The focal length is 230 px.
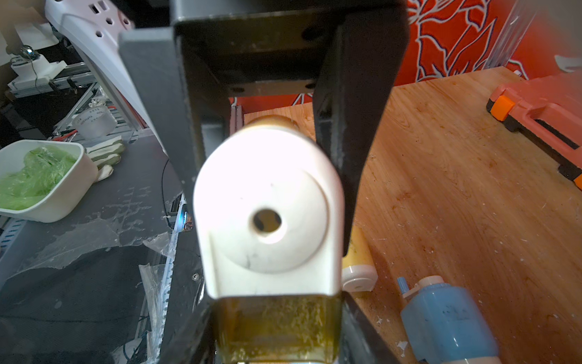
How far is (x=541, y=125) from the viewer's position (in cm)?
46.6

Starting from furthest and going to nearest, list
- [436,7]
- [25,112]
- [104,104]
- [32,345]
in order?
1. [25,112]
2. [104,104]
3. [436,7]
4. [32,345]

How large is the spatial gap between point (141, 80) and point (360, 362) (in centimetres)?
10.8

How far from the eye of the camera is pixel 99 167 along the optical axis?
1.688 feet

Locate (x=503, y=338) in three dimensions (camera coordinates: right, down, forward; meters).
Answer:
(0.248, 0.171, 0.295)

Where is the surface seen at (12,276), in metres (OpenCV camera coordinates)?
(-0.485, 0.154, 0.378)

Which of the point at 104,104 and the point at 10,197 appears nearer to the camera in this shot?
the point at 10,197

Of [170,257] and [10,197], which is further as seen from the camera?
[10,197]

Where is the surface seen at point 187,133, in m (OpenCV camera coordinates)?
(-0.036, -0.016, 0.077)

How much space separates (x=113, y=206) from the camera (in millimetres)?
456

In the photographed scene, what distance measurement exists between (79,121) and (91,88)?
0.30 meters

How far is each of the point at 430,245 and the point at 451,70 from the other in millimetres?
588

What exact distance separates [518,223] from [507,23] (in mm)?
562

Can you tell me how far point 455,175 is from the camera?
0.45m

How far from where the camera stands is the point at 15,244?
415 millimetres

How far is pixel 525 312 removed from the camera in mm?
310

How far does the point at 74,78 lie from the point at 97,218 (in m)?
0.71

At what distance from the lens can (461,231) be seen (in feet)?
1.24

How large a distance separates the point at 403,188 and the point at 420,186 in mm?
31

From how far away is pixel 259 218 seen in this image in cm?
6.9

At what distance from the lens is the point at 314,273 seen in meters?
0.08

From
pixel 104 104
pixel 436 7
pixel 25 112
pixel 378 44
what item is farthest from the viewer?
pixel 25 112

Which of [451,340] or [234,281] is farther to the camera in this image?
[451,340]
